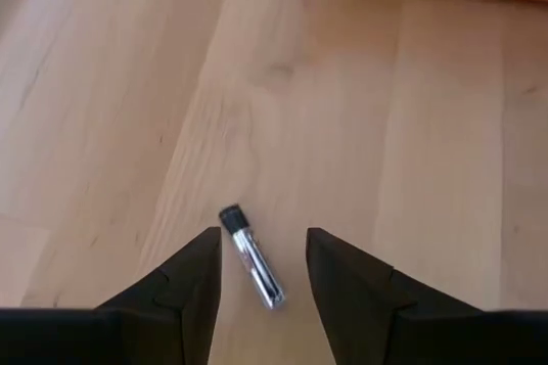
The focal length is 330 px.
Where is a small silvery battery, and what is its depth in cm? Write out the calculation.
Location: (254, 257)
Edge pixels: (227, 208), (278, 304)
Span in pixels = √((278 − 227)² + (304 − 208)²) = 109 px
Real span ≈ 4.3 cm
Distance = focal length × real span ÷ span in pixels = 330 × 4.3 ÷ 109 = 13.0 cm
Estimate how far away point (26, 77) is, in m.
0.184
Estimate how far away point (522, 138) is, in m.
0.135
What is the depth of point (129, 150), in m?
0.159
